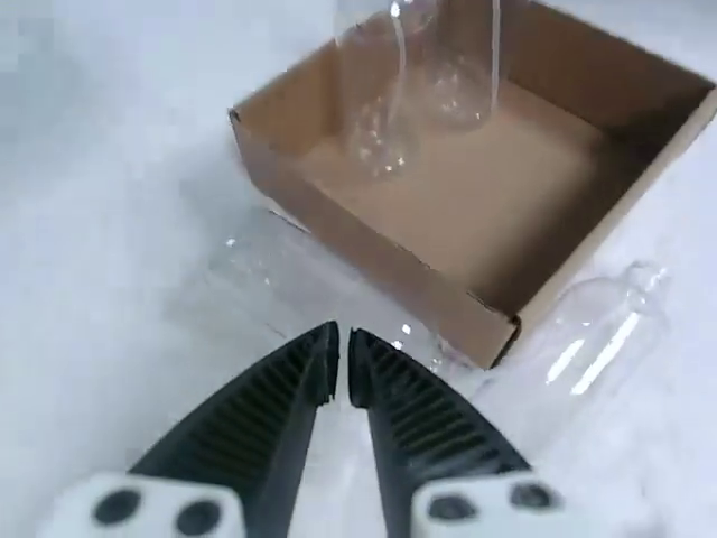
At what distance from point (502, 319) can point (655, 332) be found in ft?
0.30

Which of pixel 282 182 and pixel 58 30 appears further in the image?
pixel 58 30

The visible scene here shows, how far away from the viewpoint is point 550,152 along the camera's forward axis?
26.2 centimetres

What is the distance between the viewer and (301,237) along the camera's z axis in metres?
0.24

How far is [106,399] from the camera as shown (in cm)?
20.5

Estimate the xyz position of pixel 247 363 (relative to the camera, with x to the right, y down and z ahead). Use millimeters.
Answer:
(-52, 40, 212)

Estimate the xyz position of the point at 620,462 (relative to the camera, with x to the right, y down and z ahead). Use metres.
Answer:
(0.094, 0.073, 0.192)

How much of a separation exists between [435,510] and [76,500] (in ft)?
0.17

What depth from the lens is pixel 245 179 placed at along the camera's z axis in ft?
0.86

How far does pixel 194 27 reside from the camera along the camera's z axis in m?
0.33

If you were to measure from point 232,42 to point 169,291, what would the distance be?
0.590ft

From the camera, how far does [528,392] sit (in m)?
0.20

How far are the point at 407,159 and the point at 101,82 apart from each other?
0.628ft

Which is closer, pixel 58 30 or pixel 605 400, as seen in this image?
pixel 605 400

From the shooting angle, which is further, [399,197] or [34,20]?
[34,20]

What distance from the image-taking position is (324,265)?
0.24 metres

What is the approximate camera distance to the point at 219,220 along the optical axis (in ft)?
0.82
